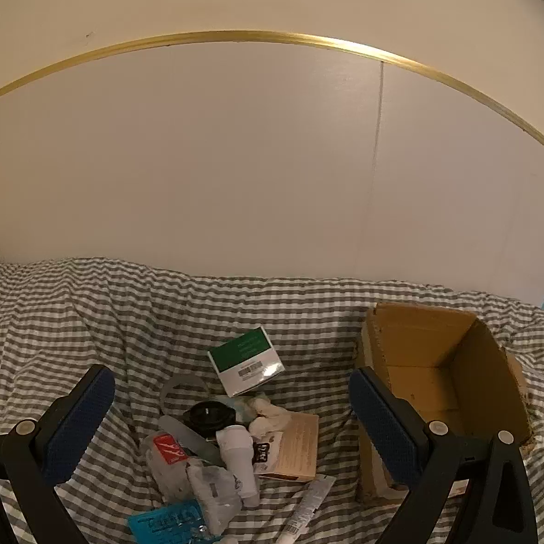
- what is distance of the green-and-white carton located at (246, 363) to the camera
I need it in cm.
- Maybe 36.5 cm.
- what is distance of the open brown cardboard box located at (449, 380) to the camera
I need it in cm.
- Maybe 37.4 cm.
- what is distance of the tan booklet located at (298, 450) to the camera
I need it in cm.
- Maybe 30.4 cm.
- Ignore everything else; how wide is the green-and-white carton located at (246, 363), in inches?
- Something like 3.3 in.
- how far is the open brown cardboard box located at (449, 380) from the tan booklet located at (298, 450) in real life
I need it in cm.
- It's about 31.5 cm.
